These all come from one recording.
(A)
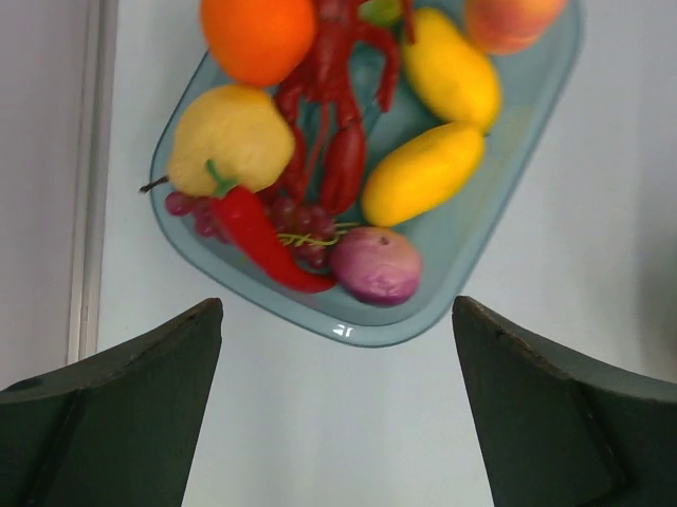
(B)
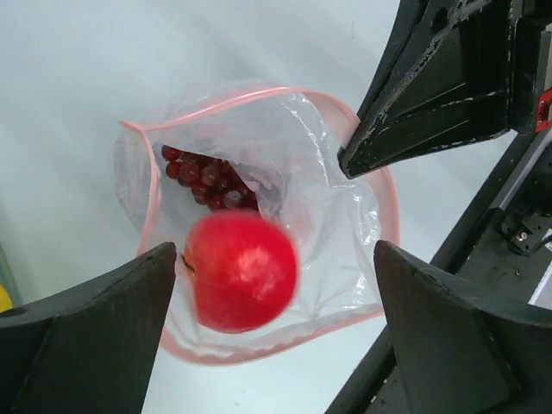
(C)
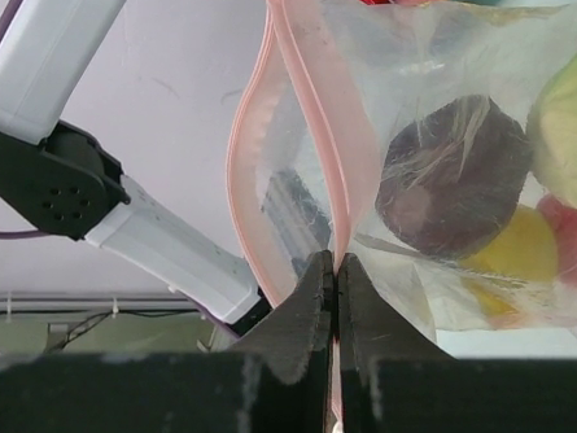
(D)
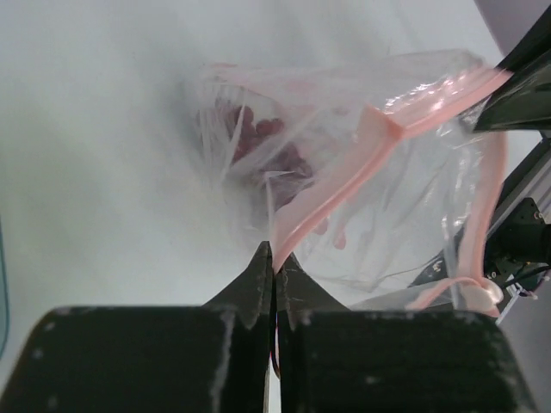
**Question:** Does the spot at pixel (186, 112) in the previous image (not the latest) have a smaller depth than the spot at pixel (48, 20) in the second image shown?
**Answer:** No

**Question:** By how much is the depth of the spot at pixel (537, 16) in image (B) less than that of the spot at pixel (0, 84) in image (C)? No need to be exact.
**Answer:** 24 centimeters

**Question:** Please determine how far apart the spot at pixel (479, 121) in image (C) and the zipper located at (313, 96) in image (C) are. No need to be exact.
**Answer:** 11 centimeters

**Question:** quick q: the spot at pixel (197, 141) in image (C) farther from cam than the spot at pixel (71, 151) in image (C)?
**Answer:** Yes

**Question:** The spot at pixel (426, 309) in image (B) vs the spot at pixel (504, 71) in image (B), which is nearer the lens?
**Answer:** The spot at pixel (426, 309) in image (B)

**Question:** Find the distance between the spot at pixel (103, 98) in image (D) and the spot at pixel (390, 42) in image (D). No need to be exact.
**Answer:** 41 centimeters

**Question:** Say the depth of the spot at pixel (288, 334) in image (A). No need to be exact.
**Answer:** 38 centimeters

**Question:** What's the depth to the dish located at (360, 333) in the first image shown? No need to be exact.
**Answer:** 30 centimeters

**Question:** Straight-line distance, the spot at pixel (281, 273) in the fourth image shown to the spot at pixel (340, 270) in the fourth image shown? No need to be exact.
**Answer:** 34 centimeters

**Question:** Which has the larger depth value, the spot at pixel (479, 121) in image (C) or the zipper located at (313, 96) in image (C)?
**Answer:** The spot at pixel (479, 121) in image (C)

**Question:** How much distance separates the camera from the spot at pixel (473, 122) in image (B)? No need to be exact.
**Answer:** 16 centimeters

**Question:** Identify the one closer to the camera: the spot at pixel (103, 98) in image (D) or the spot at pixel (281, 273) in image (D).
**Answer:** The spot at pixel (281, 273) in image (D)

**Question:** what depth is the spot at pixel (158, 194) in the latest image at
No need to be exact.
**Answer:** 36 centimeters

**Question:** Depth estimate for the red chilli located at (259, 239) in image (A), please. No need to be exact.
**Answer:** 27 centimeters

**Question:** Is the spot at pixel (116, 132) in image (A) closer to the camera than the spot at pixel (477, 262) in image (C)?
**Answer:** No

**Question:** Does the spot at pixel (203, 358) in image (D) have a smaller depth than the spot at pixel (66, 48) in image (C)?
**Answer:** Yes

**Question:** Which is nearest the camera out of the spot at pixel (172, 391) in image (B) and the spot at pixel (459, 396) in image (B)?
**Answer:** The spot at pixel (459, 396) in image (B)

